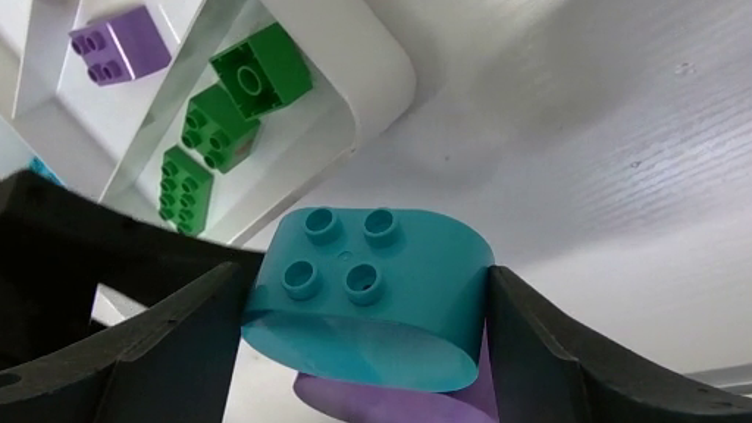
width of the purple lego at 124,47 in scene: 3.2 cm.
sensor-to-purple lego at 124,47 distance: 29.0 cm.
